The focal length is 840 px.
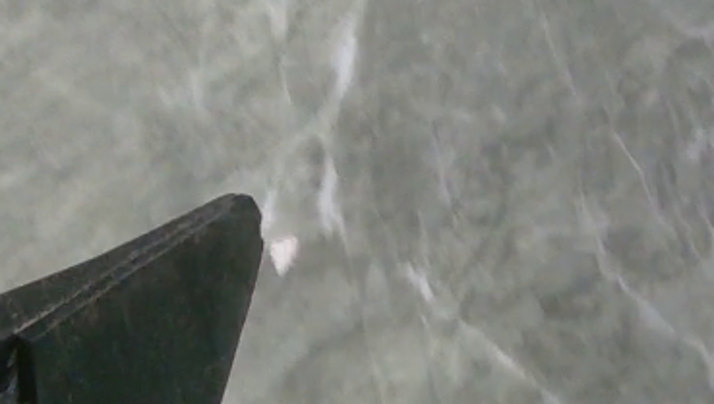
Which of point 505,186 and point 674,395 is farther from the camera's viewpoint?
point 505,186

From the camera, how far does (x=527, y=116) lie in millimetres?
225

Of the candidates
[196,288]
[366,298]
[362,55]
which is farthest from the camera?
[362,55]

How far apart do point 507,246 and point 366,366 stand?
0.148ft

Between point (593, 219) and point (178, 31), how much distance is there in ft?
0.43

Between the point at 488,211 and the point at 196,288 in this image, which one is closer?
the point at 196,288

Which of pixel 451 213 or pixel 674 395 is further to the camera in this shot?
pixel 451 213

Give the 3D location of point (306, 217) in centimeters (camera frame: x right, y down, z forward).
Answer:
(-1.2, 0.4, 22.8)

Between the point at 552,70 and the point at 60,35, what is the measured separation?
0.14m

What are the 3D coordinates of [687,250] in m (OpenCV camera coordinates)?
(0.084, 0.013, 0.205)

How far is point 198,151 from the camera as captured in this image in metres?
0.24

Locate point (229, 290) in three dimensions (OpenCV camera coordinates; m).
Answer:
(-0.020, 0.014, 0.146)

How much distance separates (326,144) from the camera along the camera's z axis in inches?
9.21

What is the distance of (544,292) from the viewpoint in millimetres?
209

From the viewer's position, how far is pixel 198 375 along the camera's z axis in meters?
0.13

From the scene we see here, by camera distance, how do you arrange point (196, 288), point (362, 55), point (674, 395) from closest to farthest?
point (196, 288), point (674, 395), point (362, 55)

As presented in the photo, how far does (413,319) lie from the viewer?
8.42 inches

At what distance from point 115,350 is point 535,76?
15.1cm

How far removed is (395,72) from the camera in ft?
0.78

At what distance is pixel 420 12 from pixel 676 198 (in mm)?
90

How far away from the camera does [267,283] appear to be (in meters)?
0.23

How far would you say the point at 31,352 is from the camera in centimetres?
9.3

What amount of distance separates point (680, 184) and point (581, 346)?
50mm
